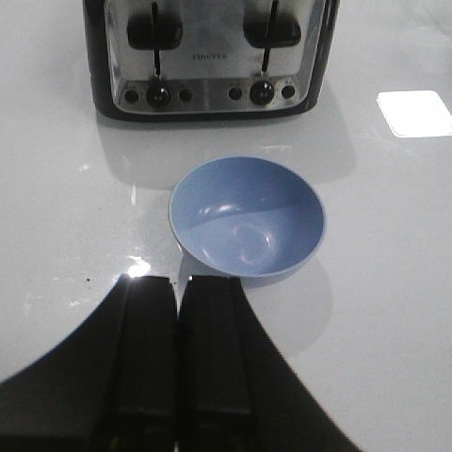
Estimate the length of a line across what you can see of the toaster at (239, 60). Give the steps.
True size ≈ 24.9 cm
Endpoints: (88, 60), (326, 60)
Size in the image = 326 - 88 = 238 px
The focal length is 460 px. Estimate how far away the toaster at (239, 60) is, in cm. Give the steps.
Distance from the camera = focal length · true size / size in the image = 460 · 24.9 / 238 = 48.1 cm
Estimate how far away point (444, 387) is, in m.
0.35
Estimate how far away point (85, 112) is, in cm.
56.1
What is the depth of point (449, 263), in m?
0.42
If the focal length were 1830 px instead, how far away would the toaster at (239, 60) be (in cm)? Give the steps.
Distance from the camera = focal length · true size / size in the image = 1830 · 24.9 / 238 = 191.5 cm
